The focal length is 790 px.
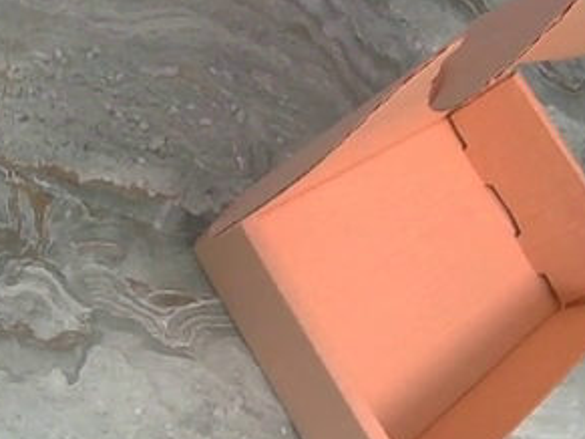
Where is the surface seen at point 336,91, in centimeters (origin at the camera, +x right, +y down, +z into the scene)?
(1.8, -5.4, 33.0)

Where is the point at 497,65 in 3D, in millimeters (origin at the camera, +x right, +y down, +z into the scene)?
(35, -27, 135)

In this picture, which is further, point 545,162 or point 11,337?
point 545,162

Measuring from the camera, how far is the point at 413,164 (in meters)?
0.337

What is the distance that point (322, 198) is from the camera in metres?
0.306

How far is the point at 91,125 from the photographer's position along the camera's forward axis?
26.7cm

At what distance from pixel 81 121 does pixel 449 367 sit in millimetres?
166

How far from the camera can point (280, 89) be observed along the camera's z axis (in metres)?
0.315

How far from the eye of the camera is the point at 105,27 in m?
0.282

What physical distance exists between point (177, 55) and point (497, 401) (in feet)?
0.570

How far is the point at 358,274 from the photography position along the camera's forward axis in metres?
0.303

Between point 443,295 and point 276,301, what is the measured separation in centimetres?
10.5

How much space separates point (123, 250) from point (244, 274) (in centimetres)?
4.2

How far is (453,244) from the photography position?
1.096 feet

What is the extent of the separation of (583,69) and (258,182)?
0.241 meters

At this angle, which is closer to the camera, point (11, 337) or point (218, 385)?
point (11, 337)

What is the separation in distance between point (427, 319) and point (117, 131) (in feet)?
0.456

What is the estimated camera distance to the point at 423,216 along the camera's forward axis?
13.00 inches

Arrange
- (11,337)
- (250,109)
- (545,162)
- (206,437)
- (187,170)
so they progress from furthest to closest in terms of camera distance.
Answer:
(545,162), (250,109), (187,170), (206,437), (11,337)

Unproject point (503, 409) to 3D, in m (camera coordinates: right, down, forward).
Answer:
(0.075, 0.067, 0.284)

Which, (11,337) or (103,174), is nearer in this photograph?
(11,337)

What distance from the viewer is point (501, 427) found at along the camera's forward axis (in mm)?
270

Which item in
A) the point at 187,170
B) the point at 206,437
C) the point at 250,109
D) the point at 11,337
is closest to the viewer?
the point at 11,337
